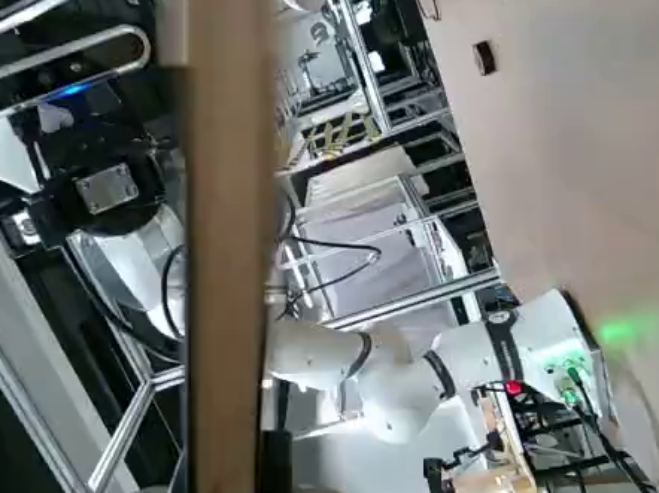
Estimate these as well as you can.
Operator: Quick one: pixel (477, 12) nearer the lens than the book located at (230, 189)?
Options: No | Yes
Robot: No
